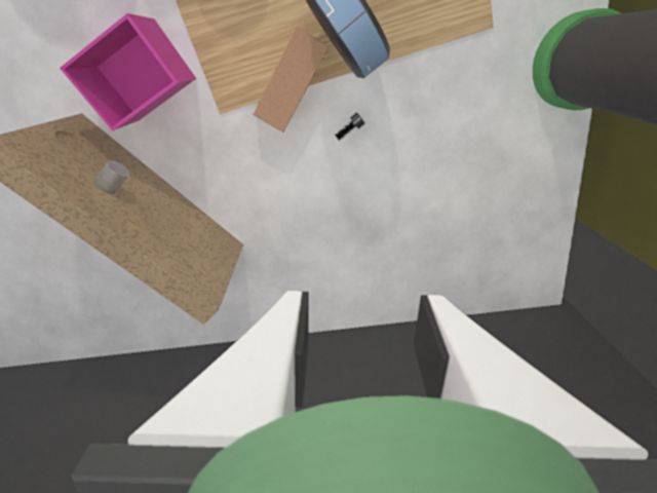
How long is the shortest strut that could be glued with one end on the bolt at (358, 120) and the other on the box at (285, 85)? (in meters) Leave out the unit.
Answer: 0.047
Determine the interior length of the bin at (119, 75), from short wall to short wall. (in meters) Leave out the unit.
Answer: 0.072
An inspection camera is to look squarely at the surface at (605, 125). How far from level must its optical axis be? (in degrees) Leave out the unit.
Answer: 0
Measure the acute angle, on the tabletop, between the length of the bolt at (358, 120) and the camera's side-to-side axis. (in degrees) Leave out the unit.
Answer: 39
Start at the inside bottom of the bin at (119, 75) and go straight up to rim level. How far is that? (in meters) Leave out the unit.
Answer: 0.059
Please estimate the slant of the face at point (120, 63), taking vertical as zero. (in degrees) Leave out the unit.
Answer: 90
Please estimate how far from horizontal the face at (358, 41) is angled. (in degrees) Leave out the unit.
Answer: 19
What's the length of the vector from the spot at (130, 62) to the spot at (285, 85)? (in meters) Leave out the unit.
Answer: 0.154
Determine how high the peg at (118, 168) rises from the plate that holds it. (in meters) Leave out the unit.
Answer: 0.022
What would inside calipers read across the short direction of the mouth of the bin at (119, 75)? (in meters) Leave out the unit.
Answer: 0.056
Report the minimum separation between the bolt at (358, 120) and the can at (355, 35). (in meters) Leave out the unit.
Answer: 0.041
